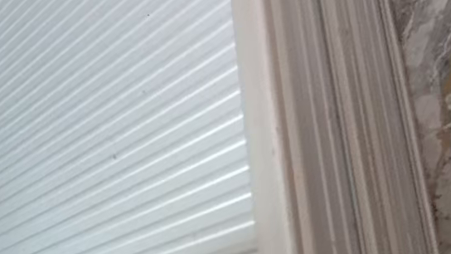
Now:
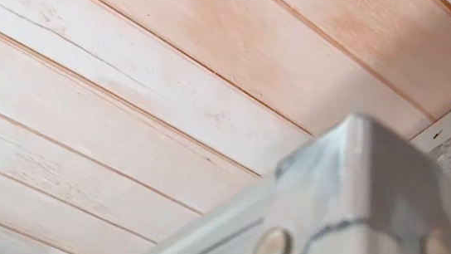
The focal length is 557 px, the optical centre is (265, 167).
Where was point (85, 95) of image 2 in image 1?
out of view
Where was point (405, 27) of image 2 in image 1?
out of view
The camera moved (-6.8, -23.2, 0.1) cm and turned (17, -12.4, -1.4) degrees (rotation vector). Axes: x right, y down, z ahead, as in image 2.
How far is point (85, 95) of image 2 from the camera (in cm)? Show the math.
Match in image 1: out of view, so can't triangulate
Depth ≈ 41.1 cm
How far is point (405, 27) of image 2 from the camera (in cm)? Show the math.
Match in image 1: out of view, so can't triangulate
Depth ≈ 36.0 cm
